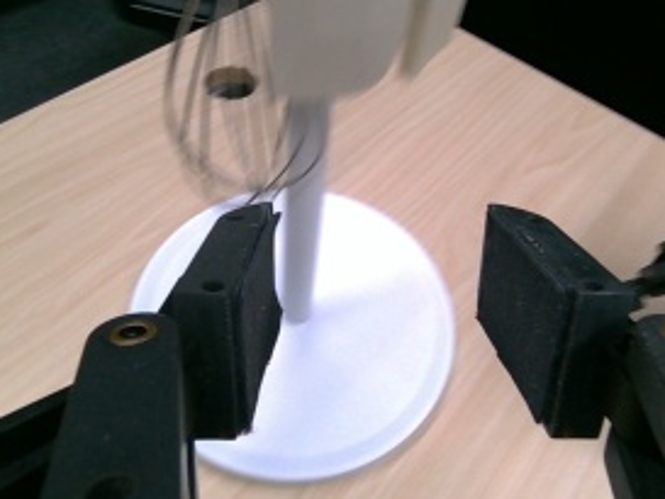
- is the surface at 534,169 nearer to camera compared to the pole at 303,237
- nope
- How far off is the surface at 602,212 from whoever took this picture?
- Maybe 43.8cm.
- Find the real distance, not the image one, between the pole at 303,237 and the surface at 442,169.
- ~21.4cm
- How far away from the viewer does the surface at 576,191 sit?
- It's about 45.0cm away.
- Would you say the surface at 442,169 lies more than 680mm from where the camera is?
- nope
